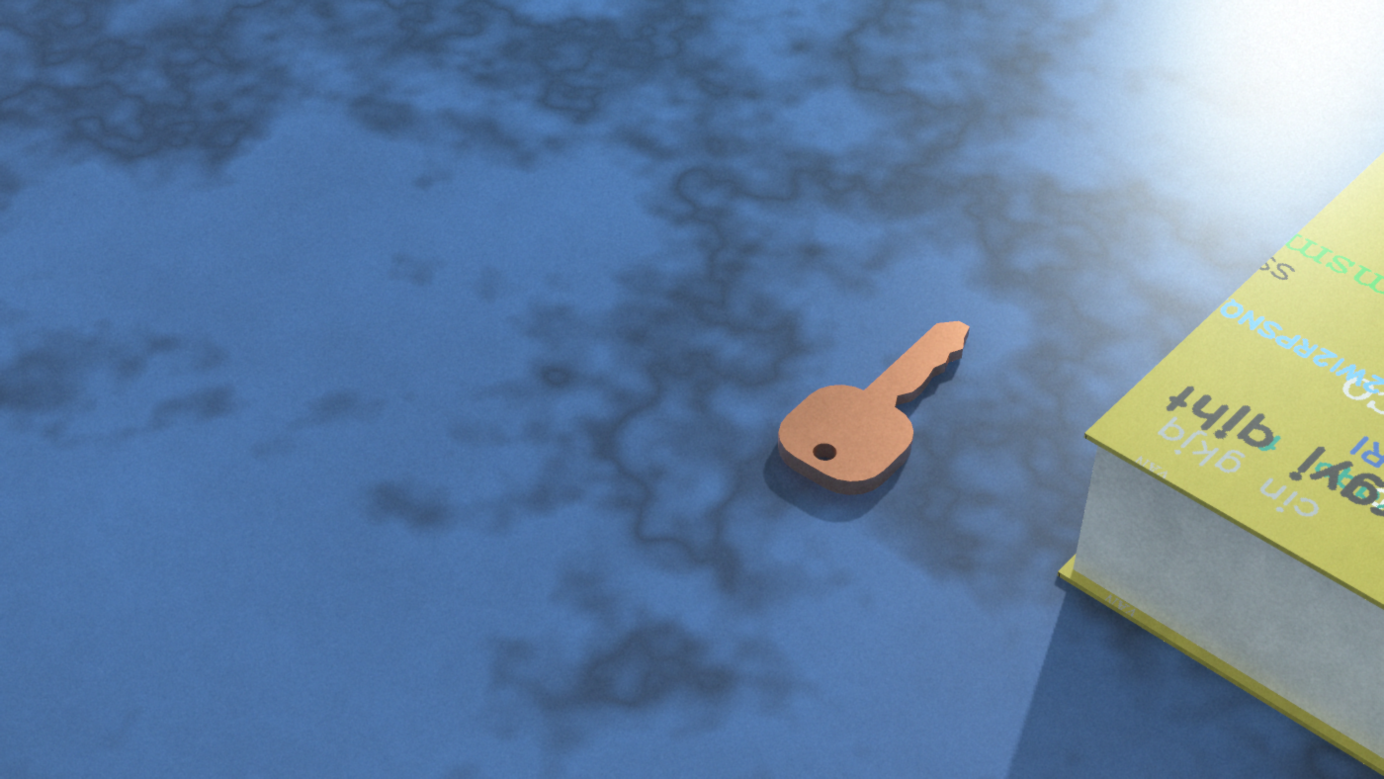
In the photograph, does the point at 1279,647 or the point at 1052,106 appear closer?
the point at 1279,647

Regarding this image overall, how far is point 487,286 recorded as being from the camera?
0.399 metres

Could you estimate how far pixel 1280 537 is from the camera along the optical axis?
31.5 cm

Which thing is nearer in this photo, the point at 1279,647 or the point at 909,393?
the point at 1279,647

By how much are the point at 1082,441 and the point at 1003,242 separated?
0.052m

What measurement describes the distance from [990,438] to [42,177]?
0.186 m

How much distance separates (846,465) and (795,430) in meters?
0.011

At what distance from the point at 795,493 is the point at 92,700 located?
11.5 cm

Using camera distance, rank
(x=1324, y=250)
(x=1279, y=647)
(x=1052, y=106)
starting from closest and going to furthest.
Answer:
1. (x=1279, y=647)
2. (x=1324, y=250)
3. (x=1052, y=106)

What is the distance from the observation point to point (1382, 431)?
1.083 ft

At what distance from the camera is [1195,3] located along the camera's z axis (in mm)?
465

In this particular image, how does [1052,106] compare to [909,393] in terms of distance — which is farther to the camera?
[1052,106]

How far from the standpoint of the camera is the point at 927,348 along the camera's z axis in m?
0.385

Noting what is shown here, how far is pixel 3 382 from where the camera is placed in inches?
14.98

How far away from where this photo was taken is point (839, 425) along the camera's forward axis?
14.58 inches

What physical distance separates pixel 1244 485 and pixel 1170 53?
0.511ft

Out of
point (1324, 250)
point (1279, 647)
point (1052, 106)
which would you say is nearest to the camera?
point (1279, 647)

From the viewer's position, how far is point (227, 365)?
1.260 ft

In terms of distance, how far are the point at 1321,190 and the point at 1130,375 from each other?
0.221ft

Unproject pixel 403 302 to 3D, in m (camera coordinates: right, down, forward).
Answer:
(-0.052, -0.015, 0.396)

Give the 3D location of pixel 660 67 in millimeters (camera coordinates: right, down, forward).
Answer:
(-6, -65, 447)

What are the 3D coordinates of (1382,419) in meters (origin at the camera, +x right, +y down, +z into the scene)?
(0.104, 0.005, 0.332)

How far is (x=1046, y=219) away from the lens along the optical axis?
0.414 meters
